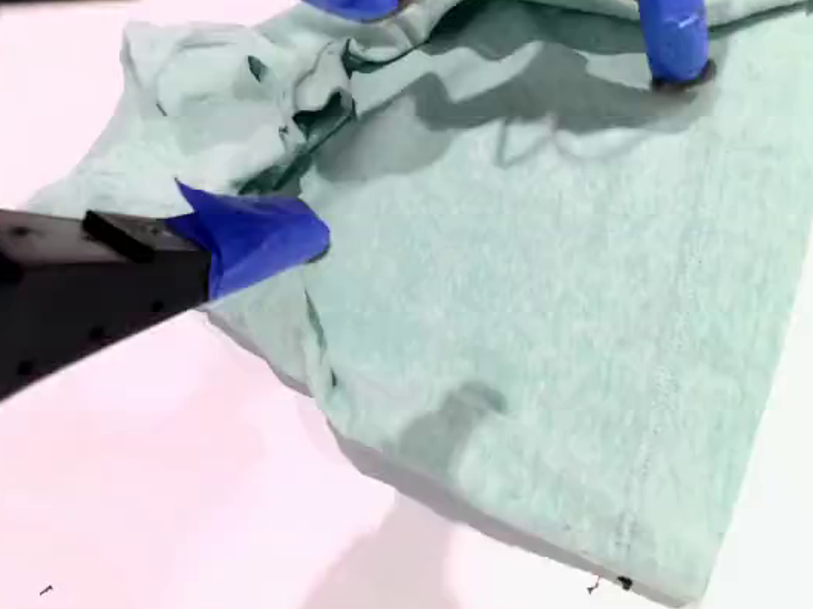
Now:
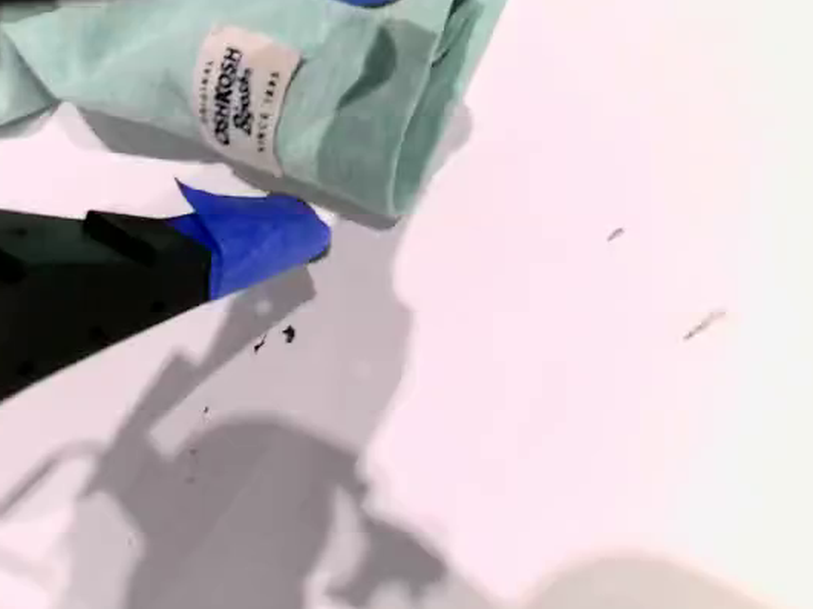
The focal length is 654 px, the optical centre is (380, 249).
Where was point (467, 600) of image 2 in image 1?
out of view
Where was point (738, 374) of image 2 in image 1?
out of view
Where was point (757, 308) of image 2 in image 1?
out of view
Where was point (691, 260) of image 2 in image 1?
out of view
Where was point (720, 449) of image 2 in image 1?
out of view
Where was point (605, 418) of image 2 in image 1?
out of view
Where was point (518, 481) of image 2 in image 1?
out of view
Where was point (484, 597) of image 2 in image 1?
out of view
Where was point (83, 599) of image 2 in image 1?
out of view
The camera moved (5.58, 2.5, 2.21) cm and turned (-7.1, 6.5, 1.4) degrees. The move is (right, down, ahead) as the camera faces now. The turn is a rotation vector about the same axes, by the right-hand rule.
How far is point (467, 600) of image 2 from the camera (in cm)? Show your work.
Match in image 1: out of view, so can't triangulate
Estimated depth ≈ 10.6 cm
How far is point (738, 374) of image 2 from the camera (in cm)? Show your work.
Match in image 1: out of view, so can't triangulate
Estimated depth ≈ 10.2 cm
